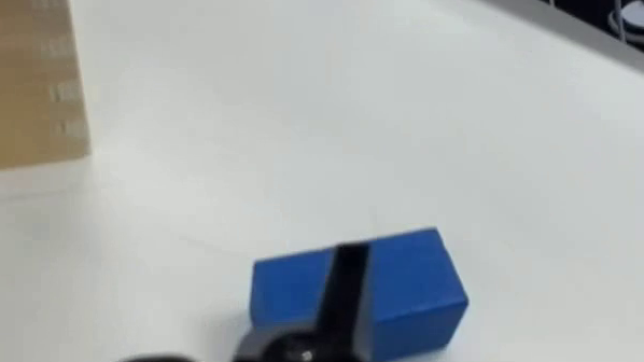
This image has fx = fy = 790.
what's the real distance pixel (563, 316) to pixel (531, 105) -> approx 10.3 centimetres
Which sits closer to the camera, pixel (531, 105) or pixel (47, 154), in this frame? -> Pixel (47, 154).
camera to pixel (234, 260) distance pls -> Estimated at 26.6 centimetres.
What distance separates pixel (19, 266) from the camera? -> Roughly 25.5 centimetres.
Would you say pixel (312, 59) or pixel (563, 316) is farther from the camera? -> That would be pixel (312, 59).
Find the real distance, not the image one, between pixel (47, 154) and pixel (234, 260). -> Close to 7.1 centimetres.
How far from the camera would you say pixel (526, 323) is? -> About 26.6 centimetres from the camera.
